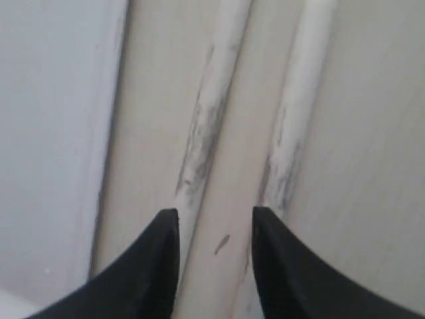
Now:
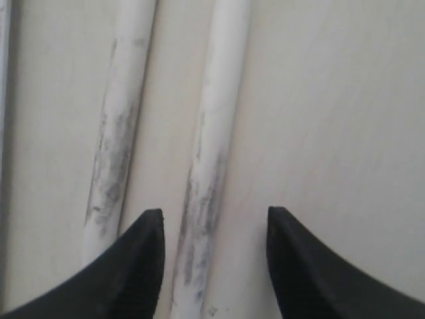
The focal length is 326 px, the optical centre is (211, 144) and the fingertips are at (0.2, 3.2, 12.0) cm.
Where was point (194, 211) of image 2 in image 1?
[272, 188]
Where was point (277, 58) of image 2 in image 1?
[353, 62]
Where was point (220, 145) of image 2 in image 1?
[299, 134]
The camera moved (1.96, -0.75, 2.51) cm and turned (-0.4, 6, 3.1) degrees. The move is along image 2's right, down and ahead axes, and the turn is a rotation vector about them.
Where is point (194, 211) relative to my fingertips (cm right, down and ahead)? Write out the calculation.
In image 1: (272, 188)
Lens distortion: small
With the camera's turn undone = (272, 188) rotated by (0.4, -6, -3.1) degrees = (239, 183)
Shift in x = 239 - 194 = 45 px
Pixels from centre = 239 - 211 = 28 px
Depth = (focal length × move right - pixels from centre × move ahead) / shift = (326 × 1.96 - 28 × 2.51) / 45 = (638.96 - 70.28) / 45 = 568.68 / 45 = 12.6 cm
Right of the camera = (x - centre x) × depth / focal length = (194 - 211) × 12.6 / 326 = -0.7 cm
Down from the camera = (y - centre y) × depth / focal length = (211 - 144) × 12.6 / 326 = 2.6 cm
Offset = (right, down, depth) - fingertips = (-0.7, 2.6, 12.6) - (0.2, 3.2, 12.0) = (-0.9, -0.6, 0.6) cm
Would closing now pinch that exact spot? maybe
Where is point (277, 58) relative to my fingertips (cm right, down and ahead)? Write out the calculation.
In image 1: (353, 62)
Lens distortion: small
With the camera's turn undone = (353, 62) rotated by (0.4, -6, -3.1) degrees = (310, 56)
Shift in x = 310 - 277 = 33 px
Pixels from centre = 310 - 211 = 99 px
Depth = (focal length × move right - pixels from centre × move ahead) / shift = (326 × 1.96 - 99 × 2.51) / 33 = (638.96 - 248.49) / 33 = 390.47 / 33 = 11.8 cm
Right of the camera = (x - centre x) × depth / focal length = (277 - 211) × 11.8 / 326 = 2.4 cm
Down from the camera = (y - centre y) × depth / focal length = (58 - 144) × 11.8 / 326 = -3.1 cm
Offset = (right, down, depth) - fingertips = (2.4, -3.1, 11.8) - (0.2, 3.2, 12.0) = (2.2, -6.3, -0.2) cm
Would closing now pinch that exact spot? no
